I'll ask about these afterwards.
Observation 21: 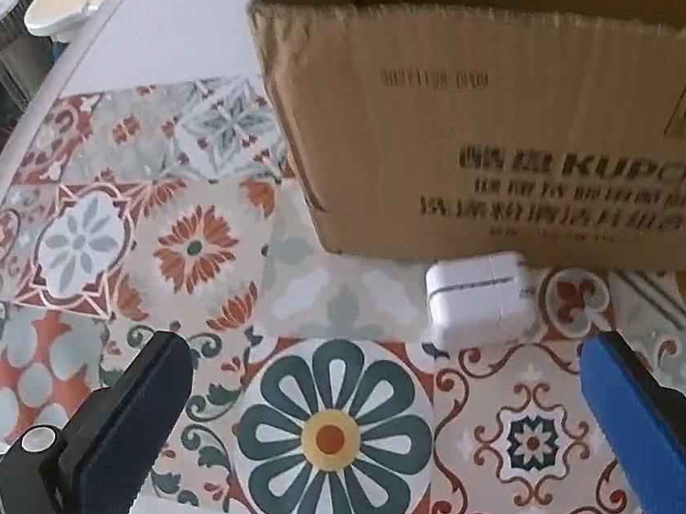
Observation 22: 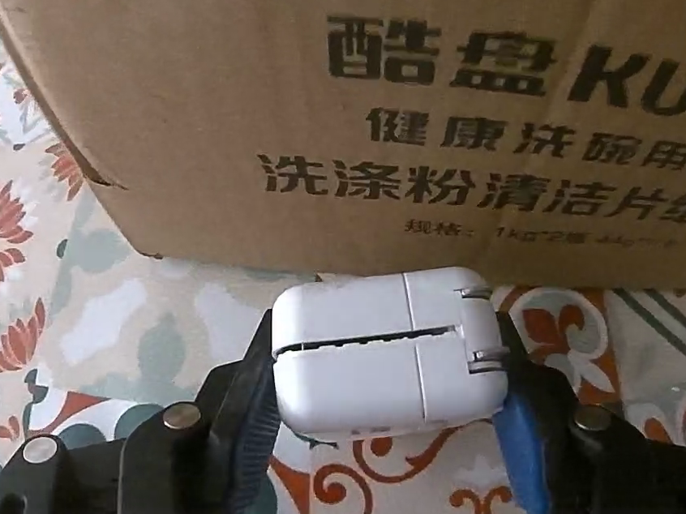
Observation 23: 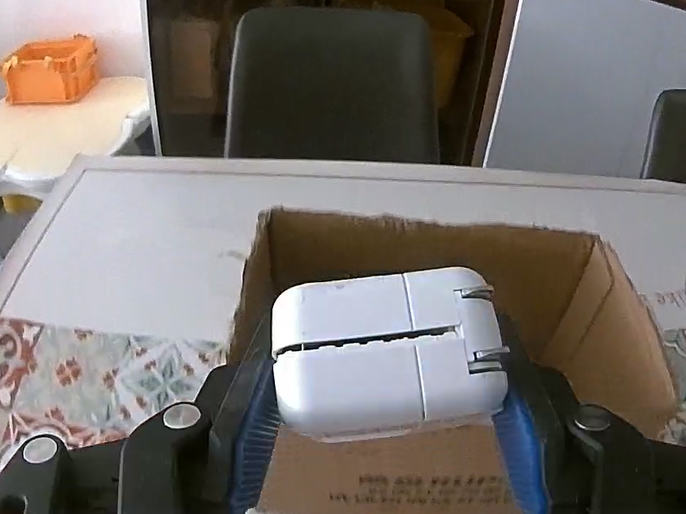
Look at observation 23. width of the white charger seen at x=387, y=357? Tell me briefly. roughly 43 mm
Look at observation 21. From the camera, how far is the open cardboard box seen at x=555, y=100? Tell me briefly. Close to 150 mm.
